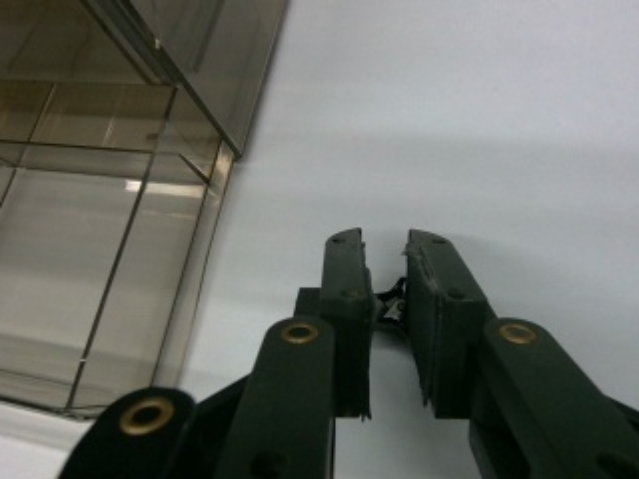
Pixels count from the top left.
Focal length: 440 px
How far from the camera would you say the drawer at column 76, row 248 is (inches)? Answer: 5.7in.
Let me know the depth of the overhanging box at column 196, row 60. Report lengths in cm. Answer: 10.9cm.
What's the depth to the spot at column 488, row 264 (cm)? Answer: 11.2cm.
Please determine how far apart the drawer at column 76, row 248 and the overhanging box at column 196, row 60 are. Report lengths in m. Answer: 0.075m.
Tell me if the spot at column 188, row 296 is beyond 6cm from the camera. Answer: Yep.
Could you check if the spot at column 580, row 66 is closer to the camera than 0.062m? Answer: Nope.
